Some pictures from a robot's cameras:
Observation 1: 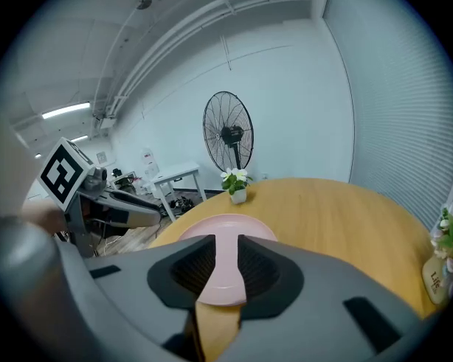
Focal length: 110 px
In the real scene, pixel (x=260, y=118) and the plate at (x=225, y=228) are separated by 143 centimetres, point to point.
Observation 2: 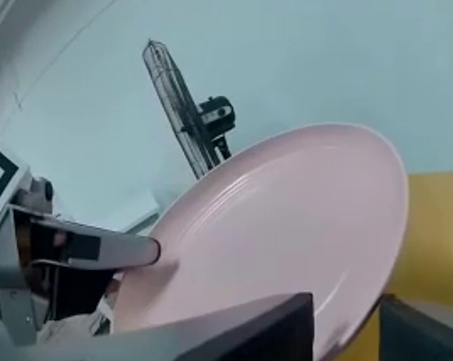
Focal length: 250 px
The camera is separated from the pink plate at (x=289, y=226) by 17 centimetres.
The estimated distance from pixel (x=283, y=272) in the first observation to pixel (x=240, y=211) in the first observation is 38 centimetres.
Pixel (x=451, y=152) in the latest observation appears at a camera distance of 99 centimetres.
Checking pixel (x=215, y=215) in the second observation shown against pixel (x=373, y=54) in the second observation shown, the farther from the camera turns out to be pixel (x=373, y=54) in the second observation shown.
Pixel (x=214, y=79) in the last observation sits 166 centimetres from the camera.
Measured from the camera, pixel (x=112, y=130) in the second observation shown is 222 centimetres away.
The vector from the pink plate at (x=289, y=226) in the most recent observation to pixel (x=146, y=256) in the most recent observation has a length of 13 centimetres.
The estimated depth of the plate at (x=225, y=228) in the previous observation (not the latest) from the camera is 33 centimetres.
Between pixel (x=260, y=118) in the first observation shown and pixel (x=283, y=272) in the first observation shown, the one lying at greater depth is pixel (x=260, y=118) in the first observation shown.
